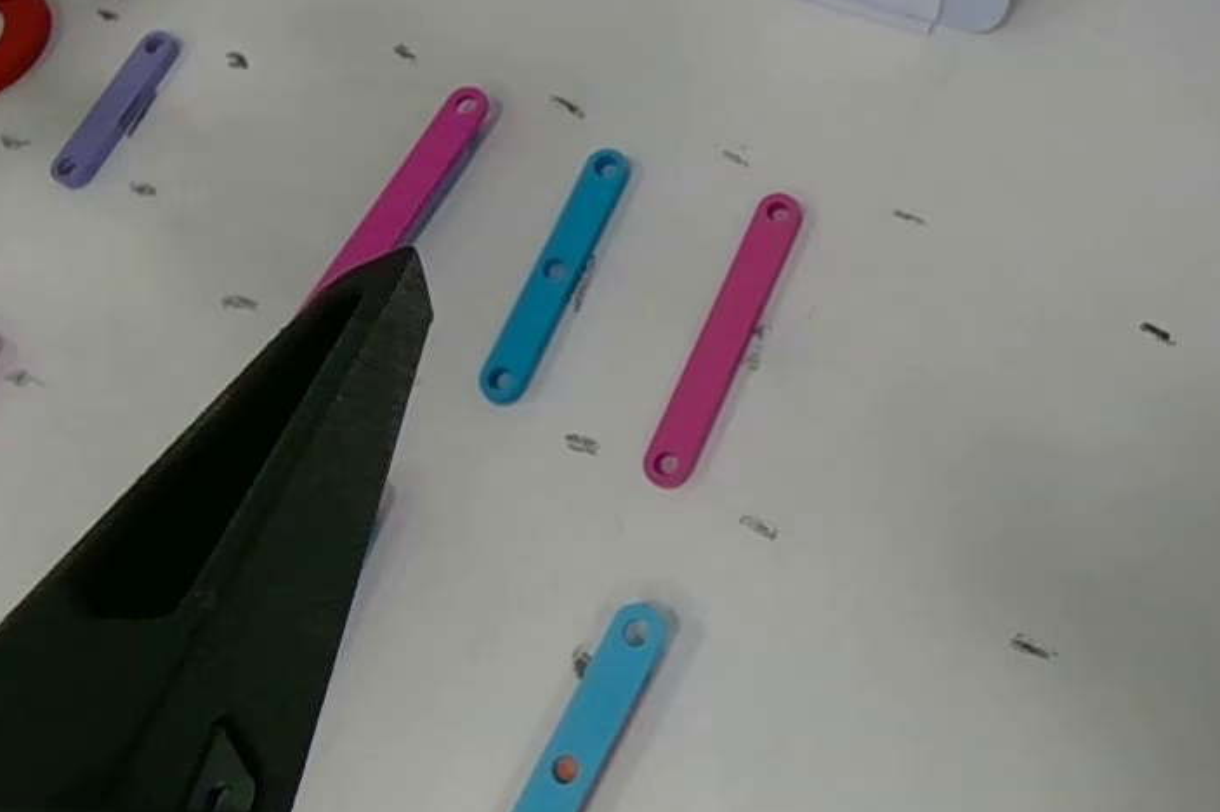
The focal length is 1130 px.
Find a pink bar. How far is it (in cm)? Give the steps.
Position in the image: (717, 354)
Endpoints: (660, 484), (789, 196)
Span in the image = sqrt((789 - 660)^2 + (484 - 196)^2) = 316 px
Actual span: about 12.8 cm
Depth = focal length * actual span / span in the image = 1130 * 12.8 / 316 = 45.8 cm
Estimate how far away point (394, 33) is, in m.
0.534
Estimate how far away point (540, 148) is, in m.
0.497
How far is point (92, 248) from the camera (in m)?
0.505
